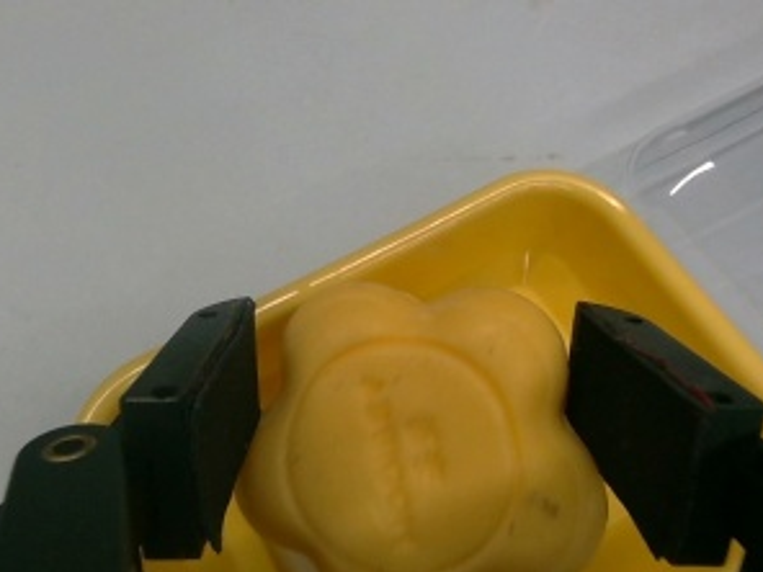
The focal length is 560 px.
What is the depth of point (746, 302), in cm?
15.0
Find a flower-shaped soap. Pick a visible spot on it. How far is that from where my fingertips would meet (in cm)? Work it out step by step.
Where the fingertips would meet: at (406, 346), depth ≈ 11.4 cm
Flower-shaped soap: at (421, 477), depth ≈ 7.4 cm
Forward = object depth - fingertip depth = 7.4 - 11.4 = -4.0 cm
Right of the fingertips ≈ -0.1 cm
Down from the fingertips ≈ 1.5 cm
Straight-line distance = sqrt(forward^2 + right^2 + down^2) = sqrt((-4.0)^2 + (-0.1)^2 + 1.5^2) = 4.3 cm
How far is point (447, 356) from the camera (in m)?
0.082
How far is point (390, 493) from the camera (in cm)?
7.3
